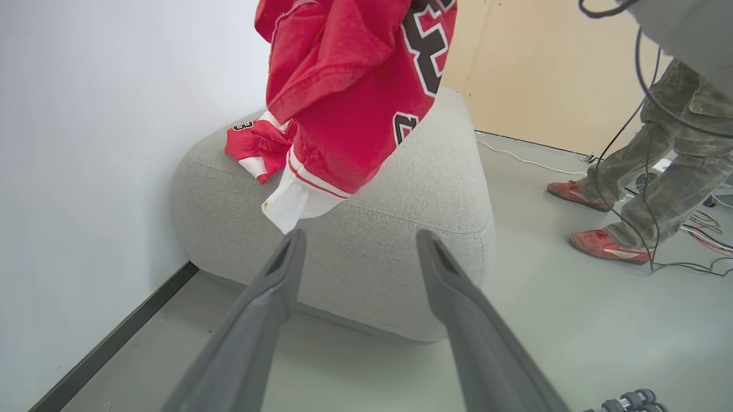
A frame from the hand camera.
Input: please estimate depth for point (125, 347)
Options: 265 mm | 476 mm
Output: 476 mm
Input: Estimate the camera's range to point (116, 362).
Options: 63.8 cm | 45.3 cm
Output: 45.3 cm
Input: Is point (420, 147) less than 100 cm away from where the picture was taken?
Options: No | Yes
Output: Yes
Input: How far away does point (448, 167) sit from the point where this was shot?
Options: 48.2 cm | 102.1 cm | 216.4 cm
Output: 48.2 cm
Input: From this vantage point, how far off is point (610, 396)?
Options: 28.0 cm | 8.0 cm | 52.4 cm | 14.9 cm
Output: 52.4 cm
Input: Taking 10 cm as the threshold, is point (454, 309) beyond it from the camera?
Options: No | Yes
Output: No
